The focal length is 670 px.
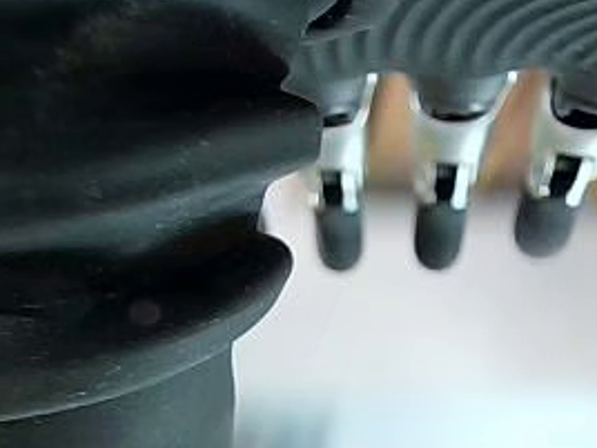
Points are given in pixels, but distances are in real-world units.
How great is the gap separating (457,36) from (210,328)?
0.180 feet

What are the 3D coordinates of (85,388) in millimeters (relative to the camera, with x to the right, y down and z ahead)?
(-17, 13, 54)

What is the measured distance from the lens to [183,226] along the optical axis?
6.0 centimetres

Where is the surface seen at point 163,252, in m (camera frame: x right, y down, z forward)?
(-0.011, 0.003, 0.060)

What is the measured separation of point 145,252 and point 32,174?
11mm

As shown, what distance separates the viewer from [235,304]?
0.205ft

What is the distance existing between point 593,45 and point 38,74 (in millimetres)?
74

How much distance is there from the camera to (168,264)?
0.198 feet

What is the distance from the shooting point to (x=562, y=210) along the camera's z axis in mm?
168

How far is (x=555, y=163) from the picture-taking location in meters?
0.151

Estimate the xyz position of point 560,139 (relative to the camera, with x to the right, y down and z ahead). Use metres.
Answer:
(0.055, -0.017, 0.143)

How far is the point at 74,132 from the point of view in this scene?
5.2cm

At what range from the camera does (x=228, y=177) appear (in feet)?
0.198

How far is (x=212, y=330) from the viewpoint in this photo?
61 millimetres

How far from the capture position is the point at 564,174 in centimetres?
15.5

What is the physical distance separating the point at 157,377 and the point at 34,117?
0.023m
